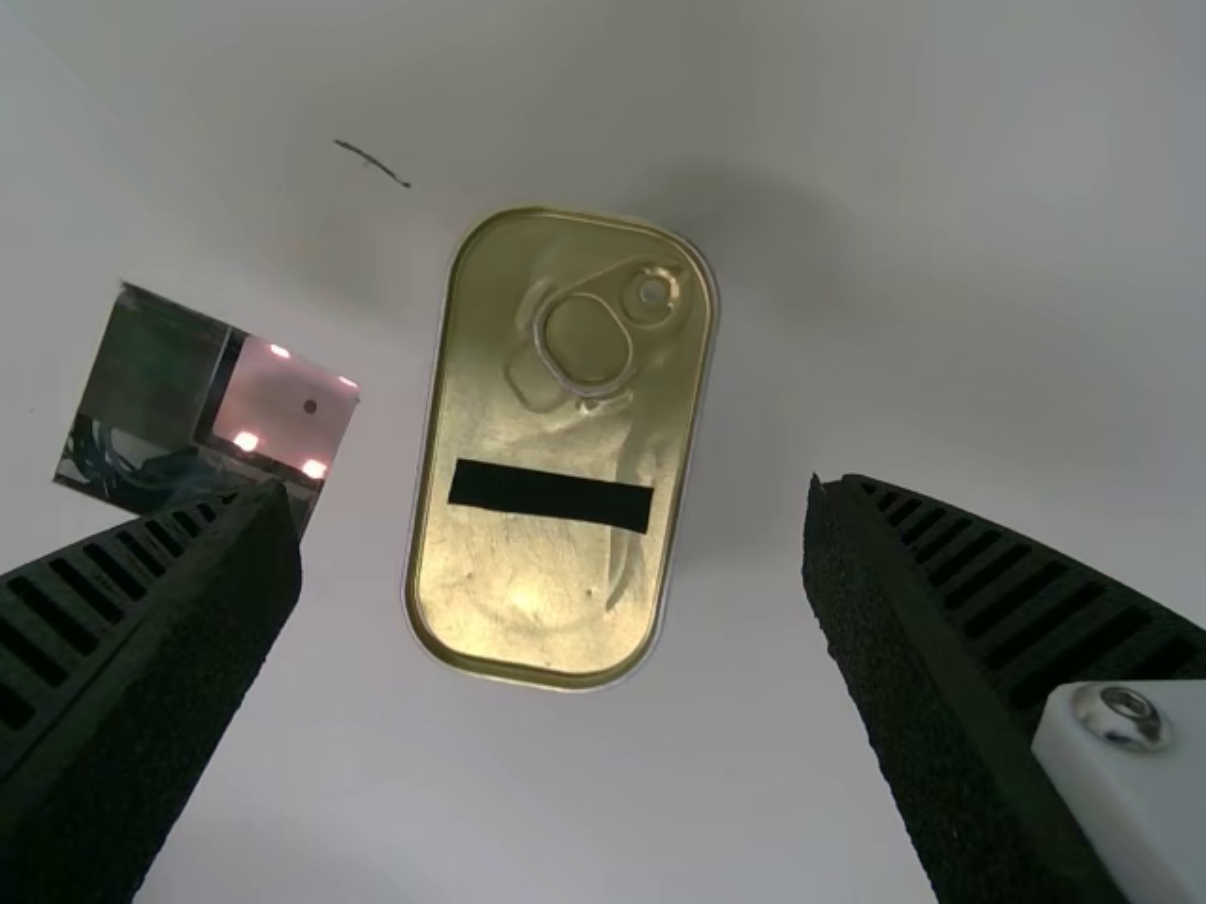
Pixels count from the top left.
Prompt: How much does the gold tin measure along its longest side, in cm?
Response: 13 centimetres

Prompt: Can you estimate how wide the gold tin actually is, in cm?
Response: 7 centimetres

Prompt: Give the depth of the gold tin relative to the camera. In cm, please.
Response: 20 centimetres

